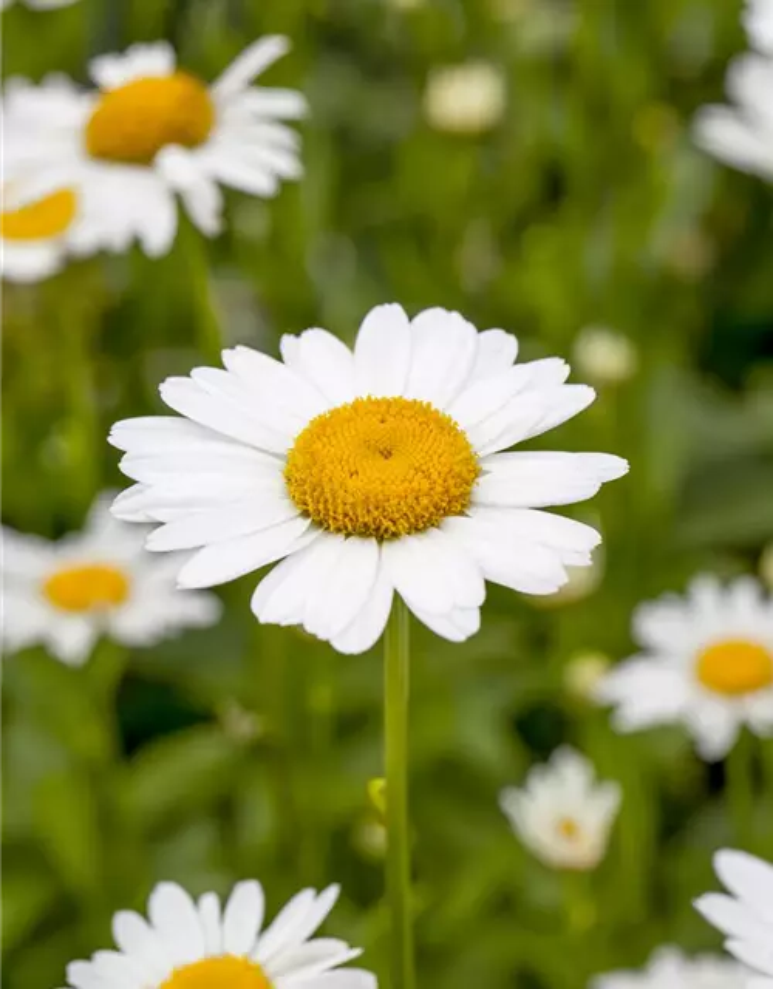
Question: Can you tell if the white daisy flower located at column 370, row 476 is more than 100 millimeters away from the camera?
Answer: yes

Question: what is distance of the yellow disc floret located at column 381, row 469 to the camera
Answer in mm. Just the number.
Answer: 275

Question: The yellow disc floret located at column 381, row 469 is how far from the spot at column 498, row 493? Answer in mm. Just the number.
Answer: 15

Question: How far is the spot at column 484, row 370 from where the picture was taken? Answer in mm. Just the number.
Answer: 294

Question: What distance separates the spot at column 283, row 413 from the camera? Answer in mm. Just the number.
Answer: 288

